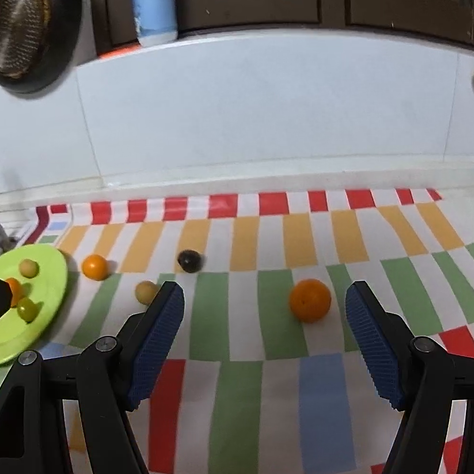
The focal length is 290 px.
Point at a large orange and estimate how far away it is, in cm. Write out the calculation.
Pixel: (309, 296)
Opposite edges: (294, 315), (325, 285)
Size in pixels = √((325 − 294)² + (315 − 285)²) = 43 px
Real size ≈ 3.9 cm
Depth = focal length × real size / size in pixels = 290 × 3.9 / 43 = 26.3 cm
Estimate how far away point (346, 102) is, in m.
0.39
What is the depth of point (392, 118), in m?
0.41
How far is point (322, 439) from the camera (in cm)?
16.6
